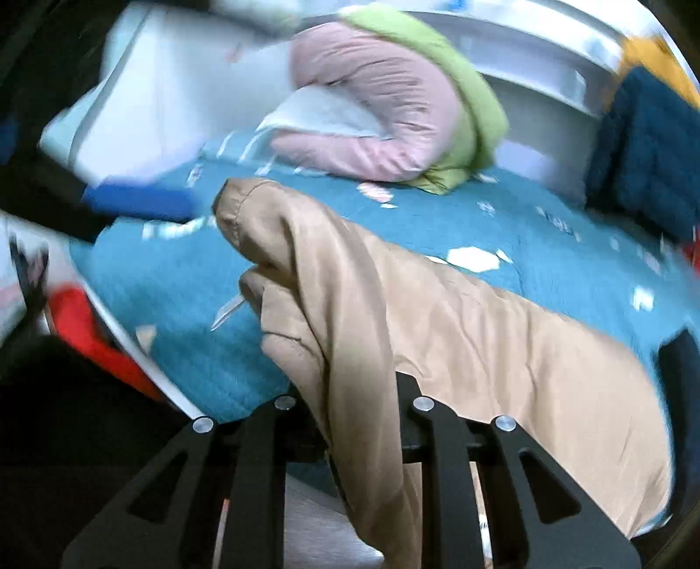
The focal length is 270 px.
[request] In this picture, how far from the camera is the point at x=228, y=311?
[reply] 28.3 centimetres
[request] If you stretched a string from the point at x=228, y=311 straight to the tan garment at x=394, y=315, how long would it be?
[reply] 18.4 centimetres
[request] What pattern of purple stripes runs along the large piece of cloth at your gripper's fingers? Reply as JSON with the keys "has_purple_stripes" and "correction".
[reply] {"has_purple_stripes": false, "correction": "The cloth is plain tan, with no purple stripes."}
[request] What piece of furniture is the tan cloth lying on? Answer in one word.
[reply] Bed
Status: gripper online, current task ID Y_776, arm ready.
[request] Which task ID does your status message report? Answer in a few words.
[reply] Task ID Y_776
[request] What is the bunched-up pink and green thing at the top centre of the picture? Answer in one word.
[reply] Blanket
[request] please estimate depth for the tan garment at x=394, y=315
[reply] 22.6 centimetres
